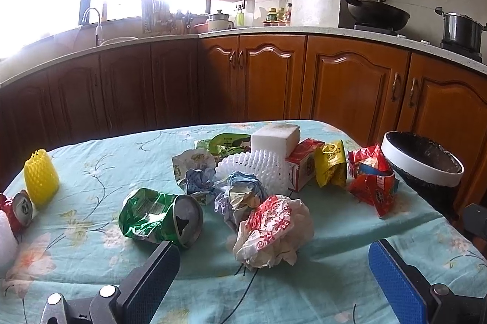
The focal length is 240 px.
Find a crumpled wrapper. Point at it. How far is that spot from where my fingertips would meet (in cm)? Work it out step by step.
Where the fingertips would meet: pixel (274, 231), depth ~ 13.1 cm
Crumpled wrapper: pixel (274, 231), depth ~ 21.5 cm
Ahead = object depth - fingertip depth = 21.5 - 13.1 = 8.4 cm
Right of the fingertips ~ -0.1 cm
Down from the fingertips ~ 2.3 cm
Total distance = sqrt(ahead**2 + right**2 + down**2) = sqrt(8.4**2 + (-0.1)**2 + 2.3**2) = 8.7 cm
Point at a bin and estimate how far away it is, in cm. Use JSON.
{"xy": [423, 171], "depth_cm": 37.6}
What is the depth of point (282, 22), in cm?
142.2
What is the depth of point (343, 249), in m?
0.253
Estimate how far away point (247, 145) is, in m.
0.401
